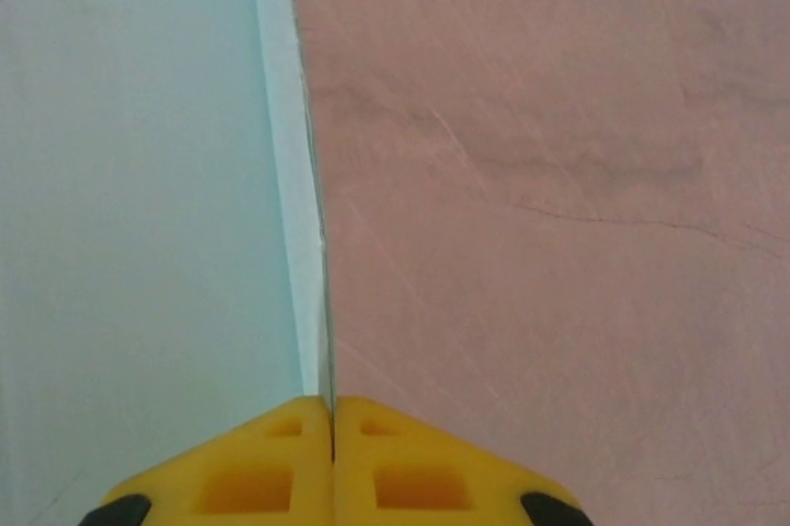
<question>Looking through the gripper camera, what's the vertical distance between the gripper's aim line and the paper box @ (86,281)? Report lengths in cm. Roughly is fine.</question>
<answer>up 1</answer>
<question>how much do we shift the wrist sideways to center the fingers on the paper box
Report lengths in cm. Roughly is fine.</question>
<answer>left 5</answer>
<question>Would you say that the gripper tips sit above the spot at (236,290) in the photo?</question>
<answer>no</answer>
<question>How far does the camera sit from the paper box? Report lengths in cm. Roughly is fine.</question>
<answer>11</answer>
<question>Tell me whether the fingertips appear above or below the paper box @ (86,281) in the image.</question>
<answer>below</answer>
